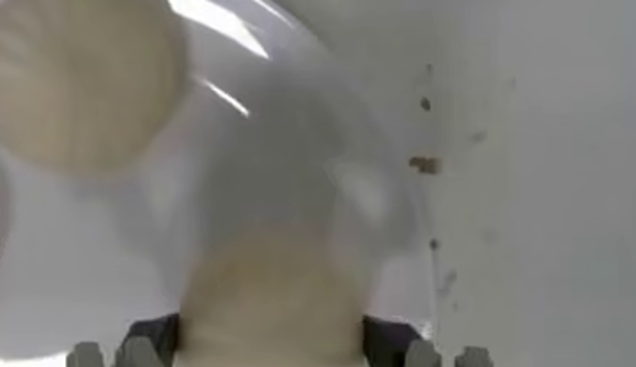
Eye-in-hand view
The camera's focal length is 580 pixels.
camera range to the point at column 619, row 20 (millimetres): 339
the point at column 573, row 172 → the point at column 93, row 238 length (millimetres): 251
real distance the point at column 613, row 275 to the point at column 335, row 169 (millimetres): 171
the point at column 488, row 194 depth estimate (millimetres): 315
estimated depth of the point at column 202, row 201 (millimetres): 267
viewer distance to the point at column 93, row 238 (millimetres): 256
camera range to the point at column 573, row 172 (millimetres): 329
